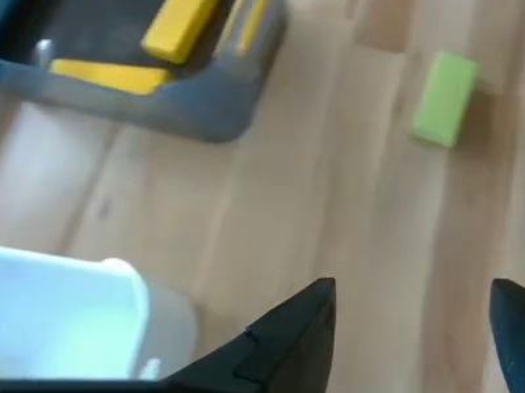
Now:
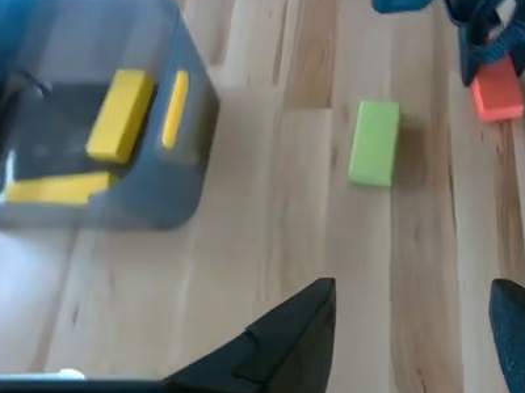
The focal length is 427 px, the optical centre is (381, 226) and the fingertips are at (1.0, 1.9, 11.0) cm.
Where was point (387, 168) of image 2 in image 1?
[451, 129]
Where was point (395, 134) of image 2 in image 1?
[466, 95]
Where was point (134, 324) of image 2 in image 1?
[166, 231]
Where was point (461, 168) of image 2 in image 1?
[524, 144]
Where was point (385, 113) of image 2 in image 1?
[459, 70]
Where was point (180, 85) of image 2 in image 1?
out of view
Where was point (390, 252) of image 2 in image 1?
[439, 214]
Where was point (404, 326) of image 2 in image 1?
[440, 291]
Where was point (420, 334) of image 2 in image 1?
[455, 301]
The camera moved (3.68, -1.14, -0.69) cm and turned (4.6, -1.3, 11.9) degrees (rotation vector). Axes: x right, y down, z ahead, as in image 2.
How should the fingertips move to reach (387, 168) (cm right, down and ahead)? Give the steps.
Same point in image 1: (451, 129)
Lens distortion: small
Corrected for the turn = (451, 129) rotated by (-4.6, 1.3, -11.9) degrees = (442, 151)
Shift in x = 442 - 387 = 55 px
Pixels from centre = 442 - 381 = 61 px
Depth = (focal length * move right - pixels from centre * move ahead) / shift = (427 * 3.68 - 61 * (-0.69)) / 55 = (1571.36 - (-42.09)) / 55 = 1613.45 / 55 = 29.3 cm
Right of the camera = (x - centre x) * depth / focal length = (387 - 381) * 29.3 / 427 = 0.4 cm
Down from the camera = (y - centre y) * depth / focal length = (168 - 226) * 29.3 / 427 = -4.0 cm
Offset = (right, down, depth) - fingertips = (0.4, -4.0, 29.3) - (1.0, 1.9, 11.0) = (-0.6, -5.9, 18.3) cm
Is that point where the fingertips would close? no
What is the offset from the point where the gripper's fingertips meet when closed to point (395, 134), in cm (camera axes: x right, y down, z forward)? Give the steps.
Same point in image 1: (466, 95)
Lens distortion: small
Corrected for the turn = (466, 95) rotated by (-4.6, 1.3, -11.9) degrees = (449, 116)
Shift in x = 449 - 395 = 54 px
Pixels from centre = 449 - 381 = 68 px
Depth = (focal length * move right - pixels from centre * move ahead) / shift = (427 * 3.68 - 68 * (-0.69)) / 54 = (1571.36 - (-46.92)) / 54 = 1618.28 / 54 = 30.0 cm
Right of the camera = (x - centre x) * depth / focal length = (395 - 381) * 30.0 / 427 = 1.0 cm
Down from the camera = (y - centre y) * depth / focal length = (134 - 226) * 30.0 / 427 = -6.5 cm
Offset = (right, down, depth) - fingertips = (1.0, -6.5, 30.0) - (1.0, 1.9, 11.0) = (0.0, -8.4, 19.0) cm
Is that point where the fingertips would close? no
